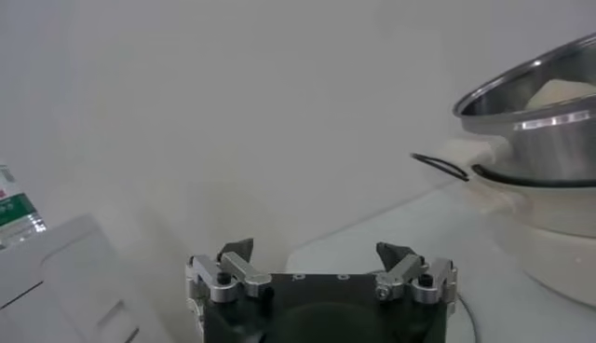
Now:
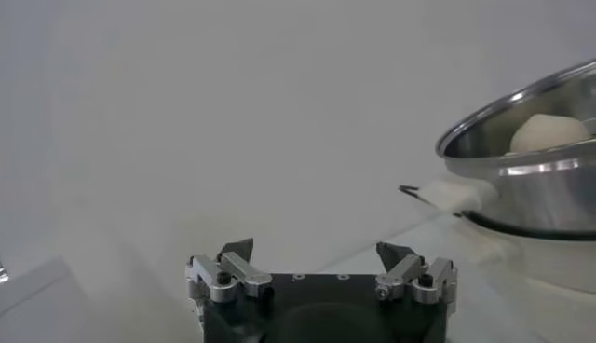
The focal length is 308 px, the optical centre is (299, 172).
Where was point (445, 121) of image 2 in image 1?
[459, 92]
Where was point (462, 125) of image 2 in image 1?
[479, 90]
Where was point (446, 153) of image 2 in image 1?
[463, 113]
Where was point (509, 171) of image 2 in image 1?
[523, 125]
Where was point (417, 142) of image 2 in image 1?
[431, 112]
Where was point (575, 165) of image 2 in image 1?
[587, 117]
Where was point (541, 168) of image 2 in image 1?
[554, 121]
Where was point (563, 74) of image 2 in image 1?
[583, 41]
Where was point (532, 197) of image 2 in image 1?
[543, 149]
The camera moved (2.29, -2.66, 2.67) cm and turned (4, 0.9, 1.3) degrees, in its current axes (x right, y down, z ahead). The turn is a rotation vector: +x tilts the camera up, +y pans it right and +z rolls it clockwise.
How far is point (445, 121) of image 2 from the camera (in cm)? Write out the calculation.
Match in image 1: (459, 92)
Lens distortion: small
Corrected for the turn = (459, 92) rotated by (-4, -0.9, -1.3) degrees = (449, 112)
Disparity in y = 112 - 121 = -9 px, too small to triangulate
Depth by eye ≈ 63.8 cm
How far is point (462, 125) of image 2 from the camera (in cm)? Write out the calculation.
Match in image 1: (479, 90)
Lens distortion: small
Corrected for the turn = (479, 90) rotated by (-4, -0.9, -1.3) degrees = (468, 109)
Disparity in y = 109 - 125 = -16 px
Pixels from centre = 109 - 172 = -63 px
Depth = (focal length · move down - pixels from centre · move ahead) / disparity = (308 · (-2.66) - (-63) · 2.67) / (-16) = (-819.28 - (-168.21)) / (-16) = -651.07 / (-16) = 40.7 cm
